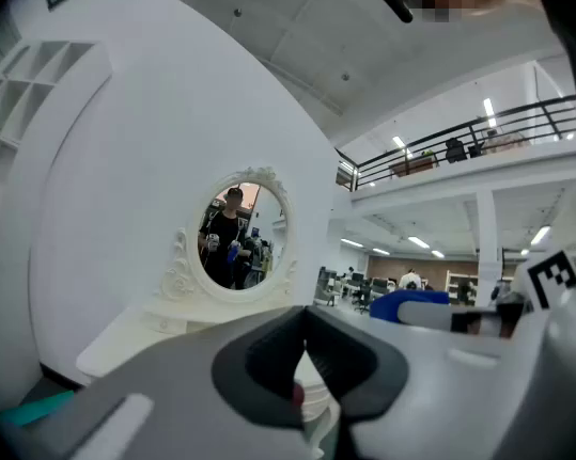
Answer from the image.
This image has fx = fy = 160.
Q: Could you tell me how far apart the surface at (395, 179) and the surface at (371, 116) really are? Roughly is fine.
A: 2166 mm
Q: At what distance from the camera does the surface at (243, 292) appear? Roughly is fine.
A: 763 mm
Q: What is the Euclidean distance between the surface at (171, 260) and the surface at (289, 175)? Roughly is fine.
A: 763 mm
